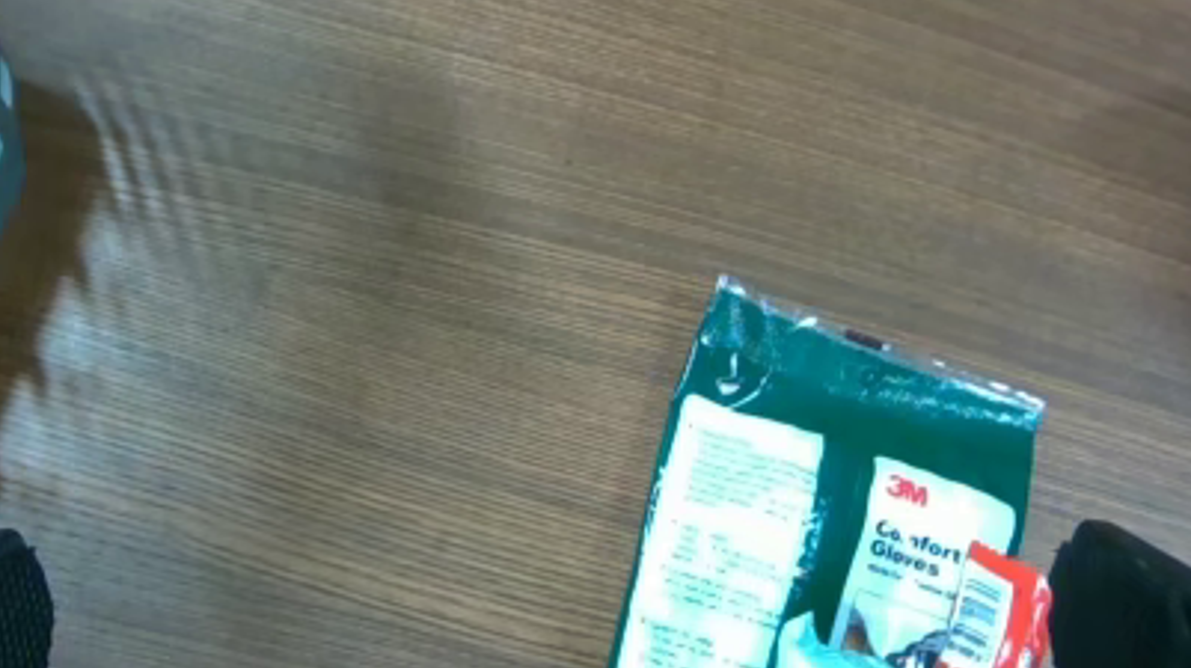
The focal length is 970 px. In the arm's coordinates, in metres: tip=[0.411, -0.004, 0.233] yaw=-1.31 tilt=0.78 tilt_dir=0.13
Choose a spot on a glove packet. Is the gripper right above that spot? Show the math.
Glove packet: pixel (833, 553)
Where the gripper would land: (449, 565)
Error right in the image ~ 0.130 m
Error up in the image ~ 0.006 m
Image right, in the arm's axes = (cos(yaw), sin(yaw)) = (cos(-1.31), sin(-1.31)) = (0.258, -0.966)
Image up, in the arm's axes = (-sin(yaw), cos(yaw)) = (0.966, 0.258)
Move = error right * image right + error up * image up = 0.130 * (0.258, -0.966) + 0.006 * (0.966, 0.258) = (0.039, -0.124) m
New position = tip + move = (0.411, -0.004) + (0.039, -0.124) = (0.450, -0.128) m
Distance to move = sqrt(0.039**2 + (-0.124)**2) = 0.130 m
Lined up (within 0.02 m)? 0.130 >= 0.02, so no
